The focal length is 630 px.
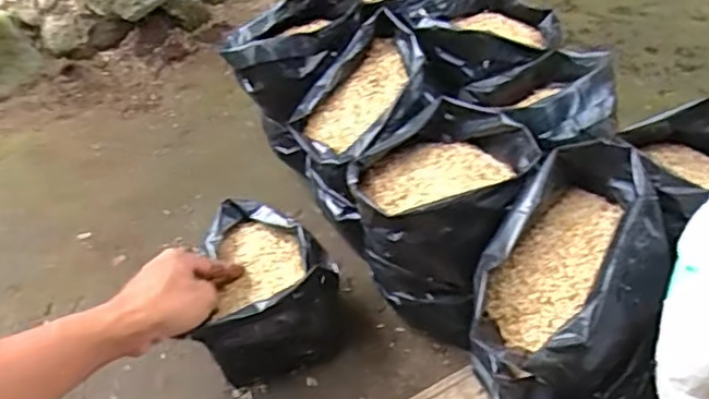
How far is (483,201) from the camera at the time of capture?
21.04 inches

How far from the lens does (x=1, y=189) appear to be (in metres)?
0.825

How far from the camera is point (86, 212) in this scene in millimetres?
800

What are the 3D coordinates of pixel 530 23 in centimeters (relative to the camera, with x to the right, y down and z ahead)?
(20.6, -20.6, 73.9)

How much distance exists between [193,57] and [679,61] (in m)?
0.734

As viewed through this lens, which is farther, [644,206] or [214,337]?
[214,337]

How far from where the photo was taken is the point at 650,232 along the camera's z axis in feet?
1.604

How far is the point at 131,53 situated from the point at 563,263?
2.519 ft

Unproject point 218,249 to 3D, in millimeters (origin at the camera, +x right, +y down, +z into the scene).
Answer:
(-138, 50, 643)

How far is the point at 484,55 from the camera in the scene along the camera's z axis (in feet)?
2.243

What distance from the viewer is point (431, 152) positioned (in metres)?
0.625

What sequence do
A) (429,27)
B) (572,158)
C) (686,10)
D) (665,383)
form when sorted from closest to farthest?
(665,383), (572,158), (429,27), (686,10)

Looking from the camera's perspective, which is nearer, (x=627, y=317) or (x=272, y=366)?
(x=627, y=317)

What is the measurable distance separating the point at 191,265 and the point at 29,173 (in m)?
0.417

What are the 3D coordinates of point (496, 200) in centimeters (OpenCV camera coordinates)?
(12.0, 0.0, 53.4)

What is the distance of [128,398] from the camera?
0.645 m

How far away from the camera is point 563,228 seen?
53.2cm

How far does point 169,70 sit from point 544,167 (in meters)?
0.679

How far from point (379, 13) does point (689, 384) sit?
1.517 feet

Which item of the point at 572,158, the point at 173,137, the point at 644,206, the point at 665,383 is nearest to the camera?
the point at 665,383

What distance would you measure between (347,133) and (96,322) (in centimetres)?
30.6

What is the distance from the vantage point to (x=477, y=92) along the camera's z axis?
27.23 inches

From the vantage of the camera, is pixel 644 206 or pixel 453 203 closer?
pixel 644 206
